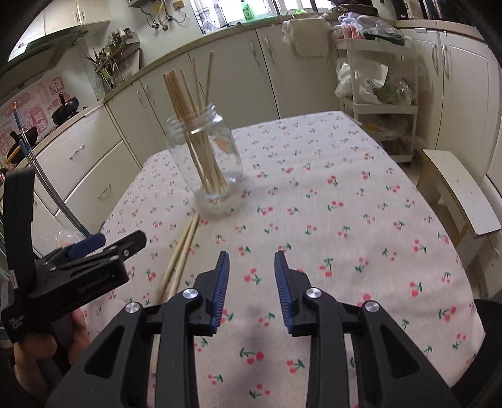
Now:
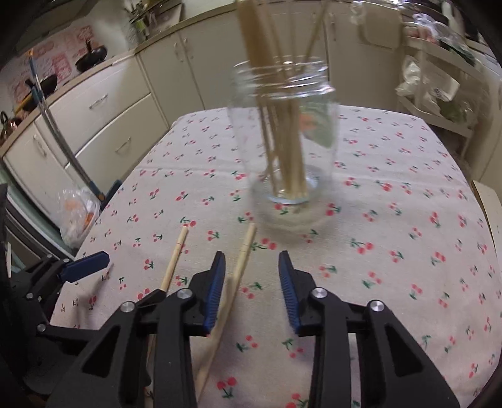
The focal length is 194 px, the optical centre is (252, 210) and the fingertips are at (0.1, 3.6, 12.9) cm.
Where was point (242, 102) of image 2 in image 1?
[176, 141]
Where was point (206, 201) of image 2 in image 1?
[169, 209]
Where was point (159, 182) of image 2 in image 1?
[137, 205]
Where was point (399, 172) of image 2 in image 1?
[304, 158]
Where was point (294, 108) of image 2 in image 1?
[205, 136]
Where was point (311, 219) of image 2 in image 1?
[231, 202]
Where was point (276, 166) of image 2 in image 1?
[204, 175]
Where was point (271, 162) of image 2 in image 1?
[200, 173]
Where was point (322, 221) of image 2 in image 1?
[238, 202]
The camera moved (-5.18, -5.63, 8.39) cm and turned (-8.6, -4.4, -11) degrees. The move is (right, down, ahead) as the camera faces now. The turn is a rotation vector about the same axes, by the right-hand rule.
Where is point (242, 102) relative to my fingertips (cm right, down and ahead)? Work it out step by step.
Match in image 1: (176, 141)
Lens distortion: too large to triangulate
Depth by eye ≈ 11.0 cm
Right of the camera ≈ -0.6 cm
Down from the camera ≈ -6.9 cm
From the fingertips = (right, down, depth) − fingertips = (-0.6, -6.9, 11.0) − (0.1, 3.6, 12.9) = (-0.7, -10.5, -1.9) cm
Between the fingers? no
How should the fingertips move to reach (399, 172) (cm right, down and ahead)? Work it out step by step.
Match in image 1: (304, 158)
Lens distortion: too large to triangulate
Depth by eye ≈ 16.8 cm
Right of the camera ≈ 16.4 cm
Down from the camera ≈ -4.2 cm
From the fingertips = (right, down, depth) − fingertips = (16.4, -4.2, 16.8) − (0.1, 3.6, 12.9) = (16.3, -7.8, 3.9) cm
Between the fingers? no
